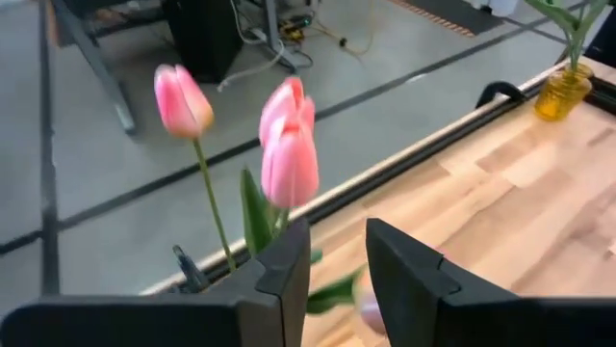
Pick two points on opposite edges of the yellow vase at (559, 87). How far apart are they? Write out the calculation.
Actual span ≈ 7.5 cm
Edge pixels: (548, 77), (576, 104)
Span in pixels = √((576 − 548)² + (104 − 77)²) = 39 px
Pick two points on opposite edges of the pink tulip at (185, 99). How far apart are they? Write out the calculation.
Actual span ≈ 2.9 cm
Edge pixels: (159, 108), (202, 94)
Span in pixels = √((202 − 159)² + (108 − 94)²) = 45 px
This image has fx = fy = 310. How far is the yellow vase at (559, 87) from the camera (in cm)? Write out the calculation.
Distance from the camera = focal length × actual span / span in pixels = 310 × 7.5 / 39 = 59.6 cm
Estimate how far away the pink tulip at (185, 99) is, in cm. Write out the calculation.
Distance from the camera = focal length × actual span / span in pixels = 310 × 2.9 / 45 = 20.0 cm
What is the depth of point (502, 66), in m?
2.251
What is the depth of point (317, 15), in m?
2.915
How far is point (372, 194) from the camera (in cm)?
52.3
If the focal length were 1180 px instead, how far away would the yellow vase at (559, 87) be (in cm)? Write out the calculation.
Distance from the camera = focal length × actual span / span in pixels = 1180 × 7.5 / 39 = 226.9 cm
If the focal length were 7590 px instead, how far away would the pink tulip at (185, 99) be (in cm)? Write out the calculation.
Distance from the camera = focal length × actual span / span in pixels = 7590 × 2.9 / 45 = 489.1 cm
